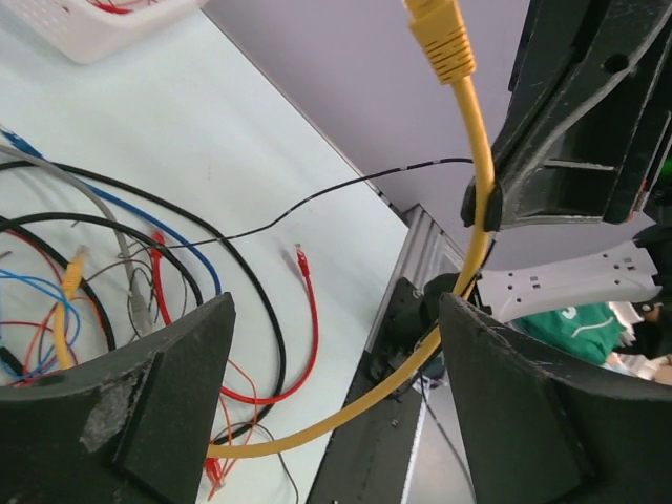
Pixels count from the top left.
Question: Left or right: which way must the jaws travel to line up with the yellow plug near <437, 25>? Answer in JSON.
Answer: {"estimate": "right"}

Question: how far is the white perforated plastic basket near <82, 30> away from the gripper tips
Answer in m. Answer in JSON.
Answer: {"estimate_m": 0.433}

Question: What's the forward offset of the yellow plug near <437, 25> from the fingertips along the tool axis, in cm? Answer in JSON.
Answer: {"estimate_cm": 3.5}

